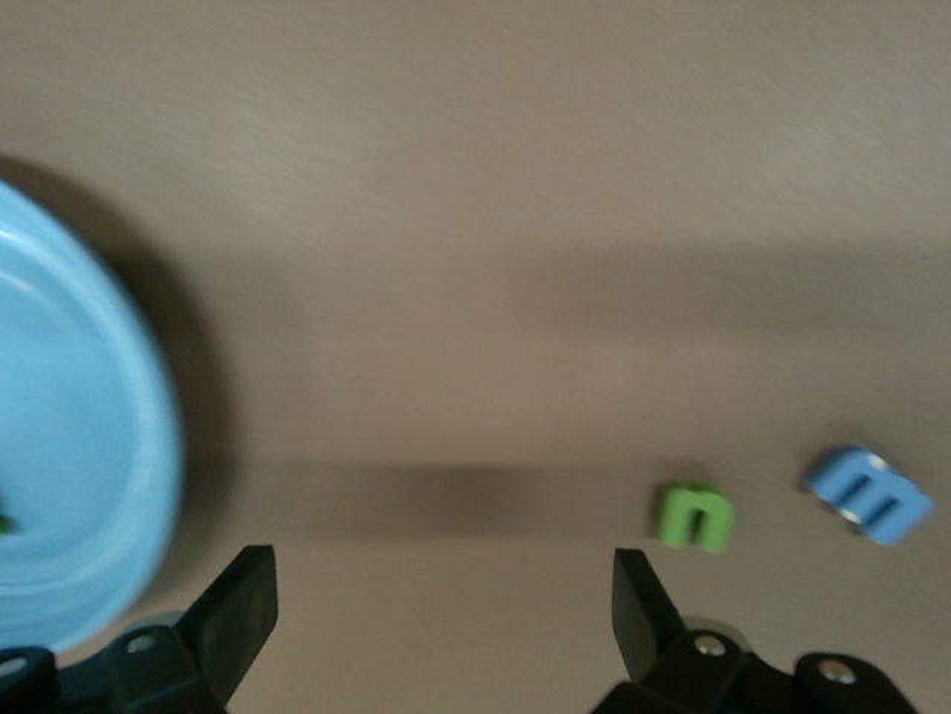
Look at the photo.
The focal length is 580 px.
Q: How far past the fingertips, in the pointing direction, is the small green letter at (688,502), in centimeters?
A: 4.6 centimeters
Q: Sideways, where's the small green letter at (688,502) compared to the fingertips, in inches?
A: right: 3.4 inches
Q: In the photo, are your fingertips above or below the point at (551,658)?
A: above
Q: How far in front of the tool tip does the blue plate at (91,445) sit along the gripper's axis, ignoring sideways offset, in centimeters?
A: 5.9 centimeters
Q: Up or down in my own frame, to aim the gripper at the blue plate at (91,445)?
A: up
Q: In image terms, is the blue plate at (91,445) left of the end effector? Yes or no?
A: yes
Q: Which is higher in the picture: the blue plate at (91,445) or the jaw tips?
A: the blue plate at (91,445)
